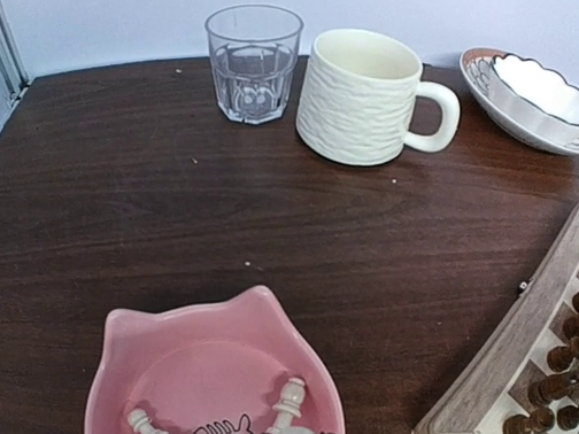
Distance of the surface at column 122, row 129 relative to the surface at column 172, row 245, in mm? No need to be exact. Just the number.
154

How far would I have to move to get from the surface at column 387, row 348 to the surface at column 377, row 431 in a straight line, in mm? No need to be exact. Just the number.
53

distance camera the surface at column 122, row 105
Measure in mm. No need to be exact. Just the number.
370

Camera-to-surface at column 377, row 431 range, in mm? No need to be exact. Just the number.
194

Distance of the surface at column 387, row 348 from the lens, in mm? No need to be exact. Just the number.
227

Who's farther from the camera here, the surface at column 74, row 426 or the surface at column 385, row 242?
surface at column 385, row 242

